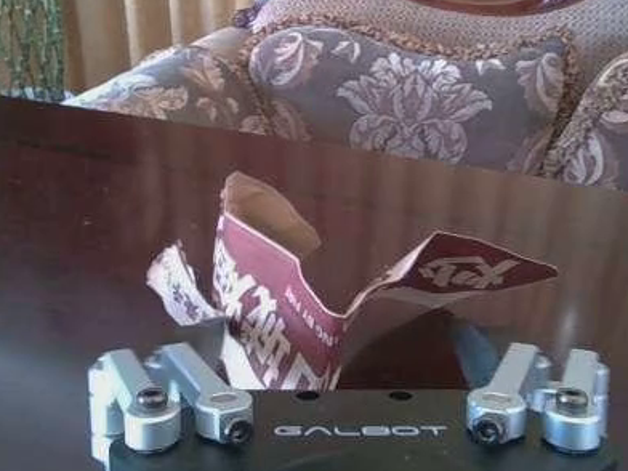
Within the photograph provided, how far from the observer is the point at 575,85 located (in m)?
1.264

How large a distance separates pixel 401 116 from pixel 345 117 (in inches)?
4.72

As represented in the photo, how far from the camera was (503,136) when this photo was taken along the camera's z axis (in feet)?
4.177

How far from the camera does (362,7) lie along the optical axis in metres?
1.455

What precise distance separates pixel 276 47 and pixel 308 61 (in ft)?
0.282

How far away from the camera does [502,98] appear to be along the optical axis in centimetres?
126.1

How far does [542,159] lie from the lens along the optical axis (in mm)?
1280

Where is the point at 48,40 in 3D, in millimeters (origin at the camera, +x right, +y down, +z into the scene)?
(-784, -576, 1803)

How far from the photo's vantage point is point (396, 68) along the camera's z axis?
1.315m

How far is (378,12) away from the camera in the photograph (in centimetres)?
145.5

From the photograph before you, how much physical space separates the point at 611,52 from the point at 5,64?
5.523 ft

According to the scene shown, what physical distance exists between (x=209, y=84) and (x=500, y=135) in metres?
0.621

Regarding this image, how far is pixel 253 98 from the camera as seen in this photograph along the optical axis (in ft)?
4.584

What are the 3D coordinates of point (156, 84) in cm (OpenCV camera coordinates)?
(-31.9, -30.7, 124.5)

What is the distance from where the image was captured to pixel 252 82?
1395mm

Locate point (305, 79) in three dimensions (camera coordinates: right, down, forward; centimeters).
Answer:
(-1.9, -33.9, 134.0)
